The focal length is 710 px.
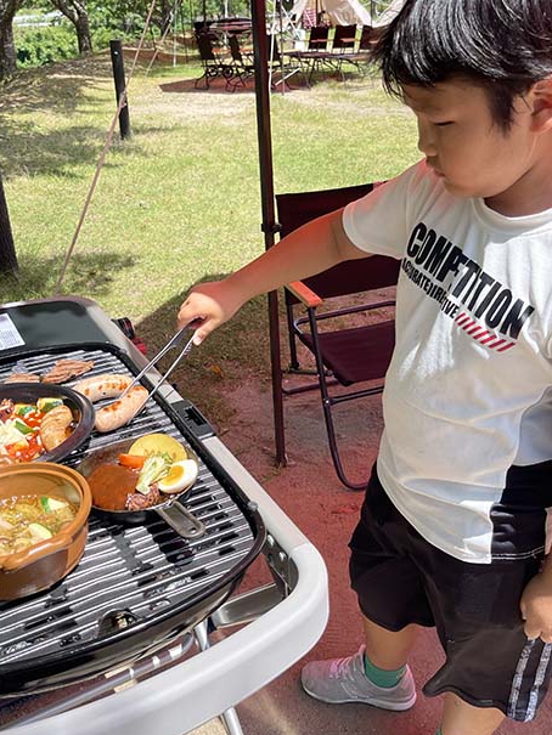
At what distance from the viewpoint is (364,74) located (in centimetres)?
1433

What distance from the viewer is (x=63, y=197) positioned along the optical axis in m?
7.03

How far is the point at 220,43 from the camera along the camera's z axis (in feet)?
48.3

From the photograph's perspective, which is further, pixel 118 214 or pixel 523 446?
pixel 118 214

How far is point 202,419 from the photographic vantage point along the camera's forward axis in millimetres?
1500

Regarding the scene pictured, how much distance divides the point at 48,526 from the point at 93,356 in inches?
27.1

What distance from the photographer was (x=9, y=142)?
29.6 ft

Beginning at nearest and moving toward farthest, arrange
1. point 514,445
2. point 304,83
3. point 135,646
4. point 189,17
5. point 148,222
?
point 135,646, point 514,445, point 148,222, point 304,83, point 189,17

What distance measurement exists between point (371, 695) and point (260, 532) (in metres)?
1.04

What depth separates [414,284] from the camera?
4.36ft

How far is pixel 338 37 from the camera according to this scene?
563 inches

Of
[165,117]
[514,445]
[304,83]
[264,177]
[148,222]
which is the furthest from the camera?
[304,83]

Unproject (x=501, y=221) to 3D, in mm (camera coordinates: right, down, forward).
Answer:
(360, -233, 1136)

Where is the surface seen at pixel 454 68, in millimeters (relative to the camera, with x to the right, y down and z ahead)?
(244, -409, 958)

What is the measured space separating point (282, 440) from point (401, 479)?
65.8 inches

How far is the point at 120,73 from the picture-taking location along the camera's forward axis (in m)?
7.85

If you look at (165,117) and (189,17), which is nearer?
(165,117)

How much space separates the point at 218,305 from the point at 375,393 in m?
1.56

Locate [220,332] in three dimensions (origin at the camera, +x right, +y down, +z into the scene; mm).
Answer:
(-337, -216, 4315)

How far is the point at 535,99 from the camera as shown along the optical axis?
973 millimetres

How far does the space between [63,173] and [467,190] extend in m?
7.51

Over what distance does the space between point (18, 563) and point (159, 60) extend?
19.6 metres

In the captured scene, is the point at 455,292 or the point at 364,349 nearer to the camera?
the point at 455,292
